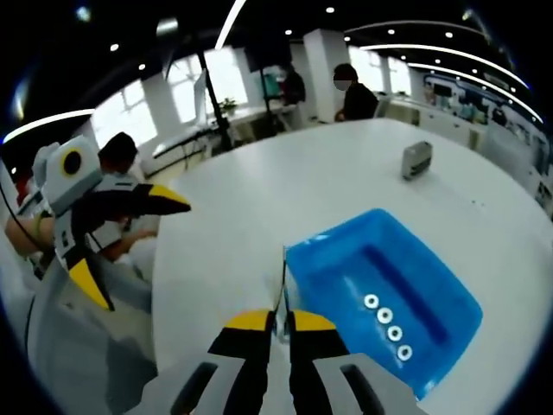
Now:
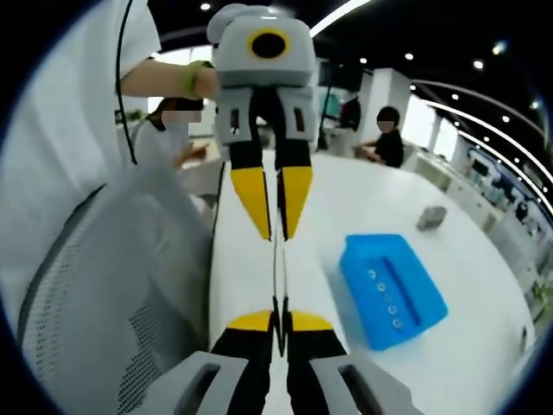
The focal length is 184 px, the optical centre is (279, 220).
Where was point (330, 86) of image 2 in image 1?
[261, 68]
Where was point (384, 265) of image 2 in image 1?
[368, 260]
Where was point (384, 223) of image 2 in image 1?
[356, 192]
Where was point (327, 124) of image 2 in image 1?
[275, 104]
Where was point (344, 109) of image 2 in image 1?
[284, 85]
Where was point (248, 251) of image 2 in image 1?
[183, 303]
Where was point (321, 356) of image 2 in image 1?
on the gripper
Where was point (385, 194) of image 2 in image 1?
[350, 153]
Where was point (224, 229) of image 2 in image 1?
[159, 282]
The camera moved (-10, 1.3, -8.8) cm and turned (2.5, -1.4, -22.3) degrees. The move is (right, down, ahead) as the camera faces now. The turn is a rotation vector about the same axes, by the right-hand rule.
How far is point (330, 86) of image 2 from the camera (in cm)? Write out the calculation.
Same point in image 1: (261, 68)
Lens distortion: too large to triangulate
Depth by eye ≈ 142.3 cm
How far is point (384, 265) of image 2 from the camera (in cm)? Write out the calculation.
Same point in image 1: (368, 260)
Lens distortion: too large to triangulate
Depth by eye ≈ 27.8 cm
